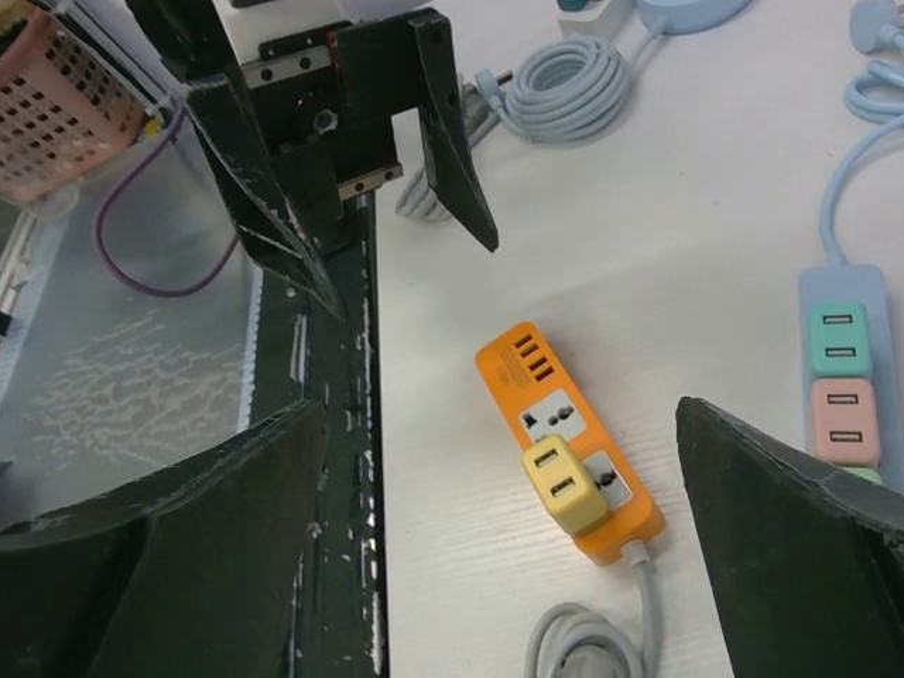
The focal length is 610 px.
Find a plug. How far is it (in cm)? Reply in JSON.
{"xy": [879, 28], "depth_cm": 43.5}
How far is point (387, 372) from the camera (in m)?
0.480
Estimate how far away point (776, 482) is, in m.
0.094
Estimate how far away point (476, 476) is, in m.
0.406
